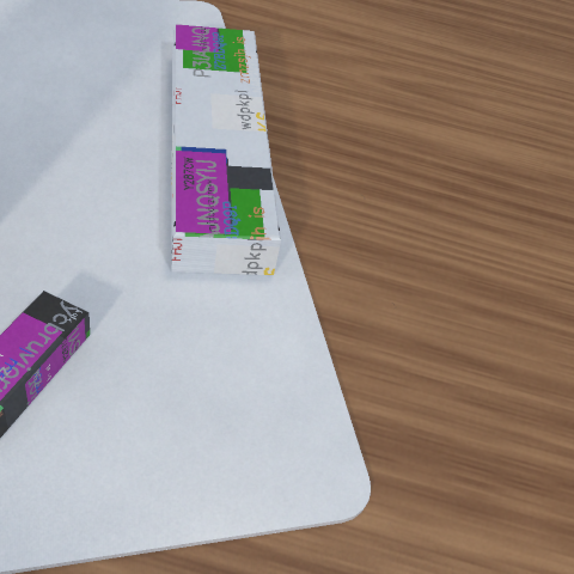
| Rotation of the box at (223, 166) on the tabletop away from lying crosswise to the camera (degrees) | 84 |
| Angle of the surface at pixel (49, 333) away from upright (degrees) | 90 |
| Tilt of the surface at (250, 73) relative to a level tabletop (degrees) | 0 |
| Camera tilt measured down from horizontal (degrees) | 47 |
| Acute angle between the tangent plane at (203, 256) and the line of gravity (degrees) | 0 |
